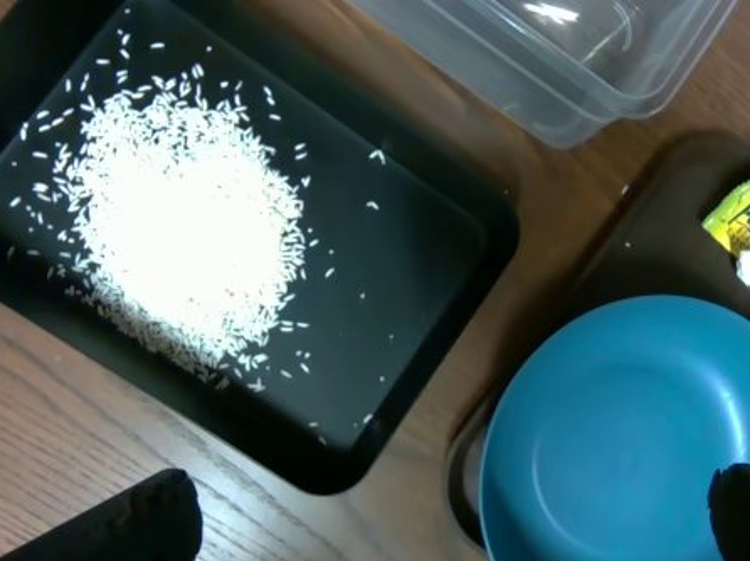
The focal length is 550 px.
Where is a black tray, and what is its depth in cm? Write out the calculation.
Location: (416, 254)
Edges: (102, 363), (302, 50)
Apparent size = sqrt((302 - 102)**2 + (363 - 50)**2) = 371 px
Real size ~ 20.7 cm
Distance = focal length * real size / apparent size = 550 * 20.7 / 371 = 30.7 cm
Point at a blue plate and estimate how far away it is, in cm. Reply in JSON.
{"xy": [658, 395], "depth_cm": 34.0}
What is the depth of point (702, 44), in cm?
26.4
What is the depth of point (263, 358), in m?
0.310
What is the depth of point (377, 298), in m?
0.320
